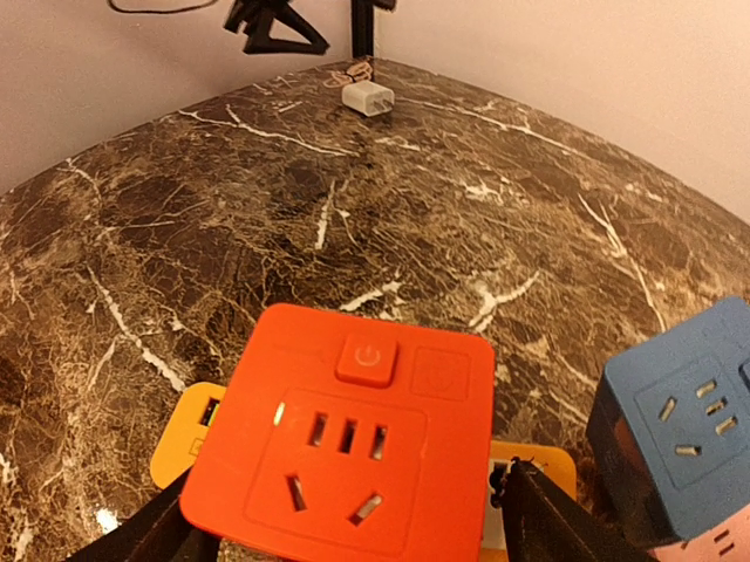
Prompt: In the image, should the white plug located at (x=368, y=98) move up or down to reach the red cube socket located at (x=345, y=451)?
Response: Down

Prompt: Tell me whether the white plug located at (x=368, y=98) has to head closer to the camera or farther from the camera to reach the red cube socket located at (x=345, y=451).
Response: Closer

